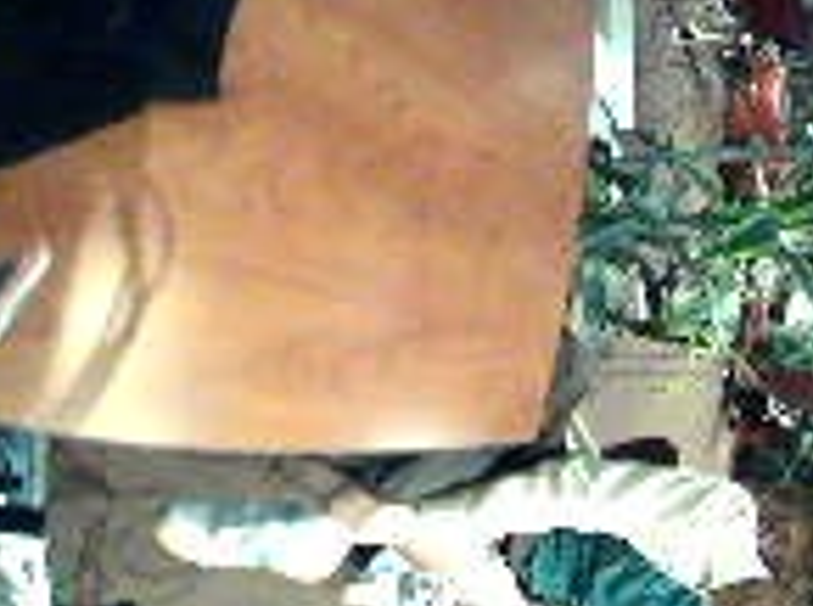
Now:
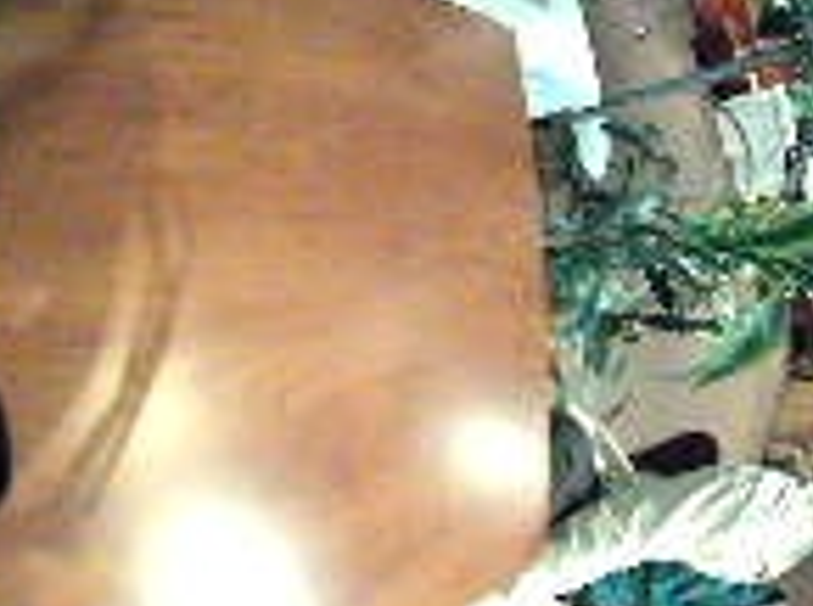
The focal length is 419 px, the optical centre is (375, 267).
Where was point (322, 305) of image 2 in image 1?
[444, 65]
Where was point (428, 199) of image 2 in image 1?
[523, 52]
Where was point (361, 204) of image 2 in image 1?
[483, 24]
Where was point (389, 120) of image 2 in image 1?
out of view
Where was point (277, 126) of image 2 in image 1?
out of view
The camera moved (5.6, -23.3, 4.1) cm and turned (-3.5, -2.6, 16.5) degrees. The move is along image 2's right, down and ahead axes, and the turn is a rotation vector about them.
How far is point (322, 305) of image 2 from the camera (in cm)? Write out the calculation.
Same point in image 1: (444, 65)
Lens distortion: too large to triangulate
Depth ≈ 28.6 cm
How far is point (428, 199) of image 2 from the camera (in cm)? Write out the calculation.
Same point in image 1: (523, 52)
Lens distortion: too large to triangulate
Depth ≈ 33.9 cm
